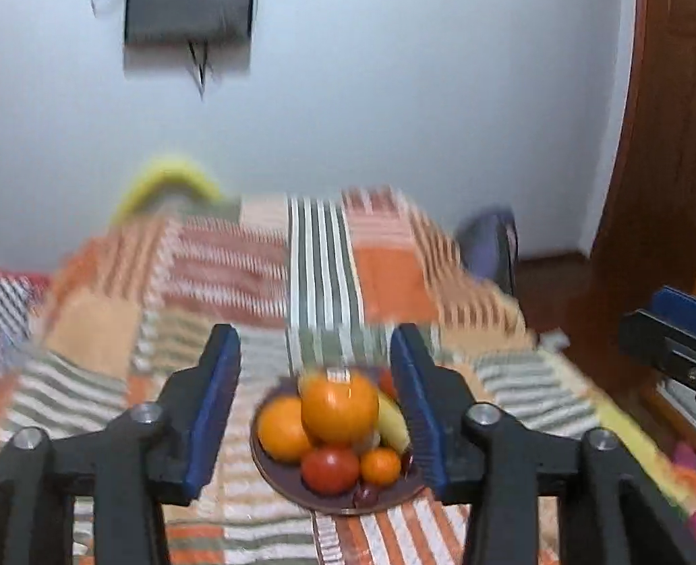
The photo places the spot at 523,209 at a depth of 6.1 feet.
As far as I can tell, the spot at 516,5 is 4.3 feet from the camera.
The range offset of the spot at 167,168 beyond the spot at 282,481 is 2.9 feet.
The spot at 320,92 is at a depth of 4.2 feet.
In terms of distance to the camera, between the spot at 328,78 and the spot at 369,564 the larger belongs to the spot at 328,78.
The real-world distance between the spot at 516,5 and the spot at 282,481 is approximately 5.8 feet.
